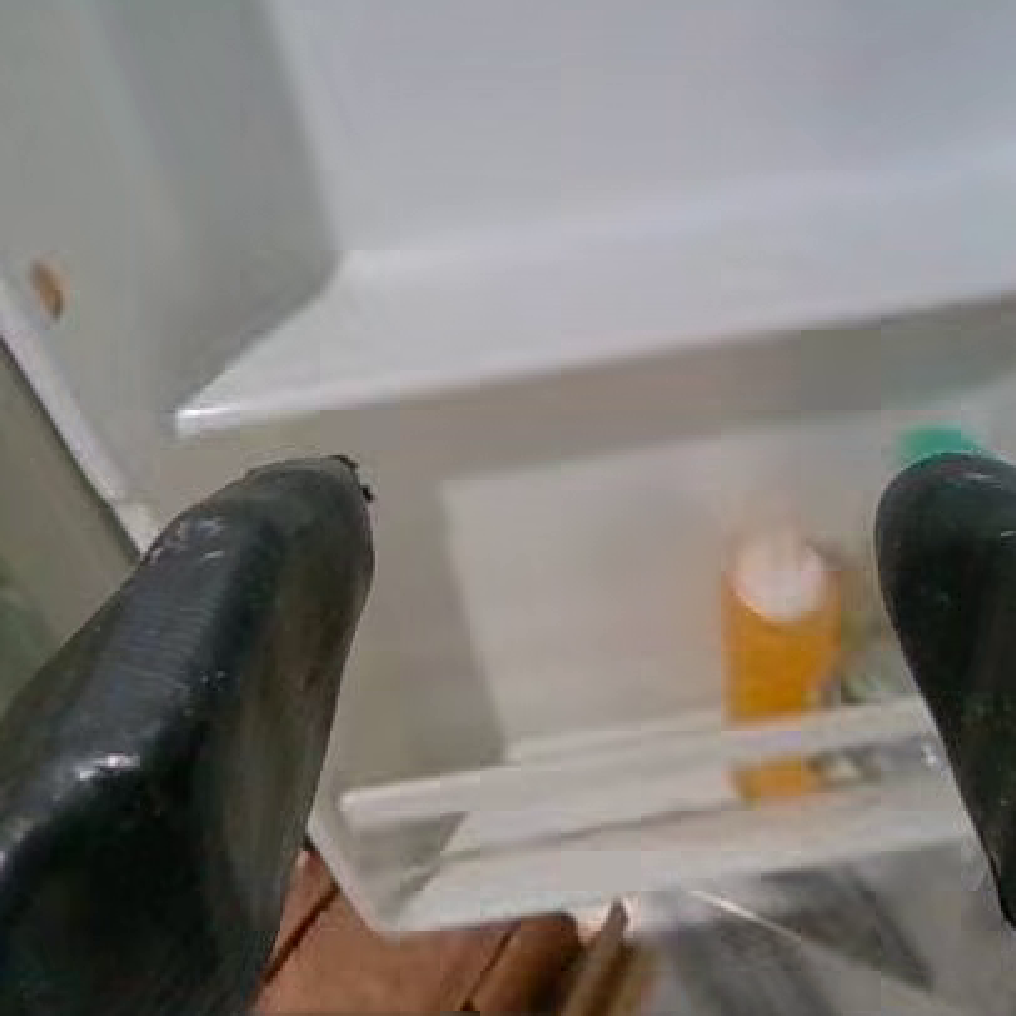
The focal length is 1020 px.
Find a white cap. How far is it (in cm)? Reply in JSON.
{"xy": [779, 576], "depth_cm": 45.5}
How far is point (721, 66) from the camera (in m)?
0.325
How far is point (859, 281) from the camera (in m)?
0.324
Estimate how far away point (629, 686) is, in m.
0.538
